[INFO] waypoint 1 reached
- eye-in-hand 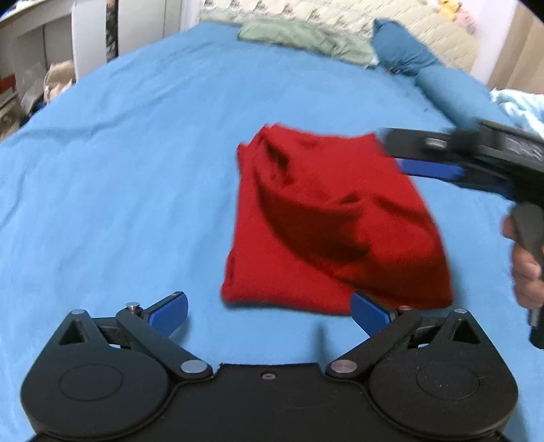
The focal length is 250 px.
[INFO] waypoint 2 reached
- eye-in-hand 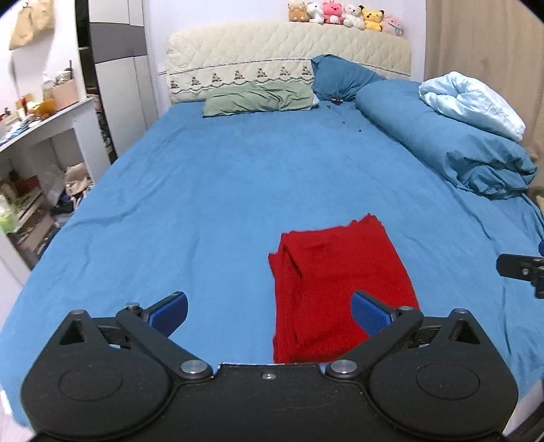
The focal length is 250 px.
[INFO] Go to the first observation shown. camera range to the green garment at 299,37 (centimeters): 84.3
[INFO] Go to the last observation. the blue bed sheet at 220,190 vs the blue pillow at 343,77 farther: blue pillow
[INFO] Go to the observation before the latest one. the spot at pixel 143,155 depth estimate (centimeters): 25.4
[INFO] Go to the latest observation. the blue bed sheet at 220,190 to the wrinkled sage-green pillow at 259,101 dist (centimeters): 85.3
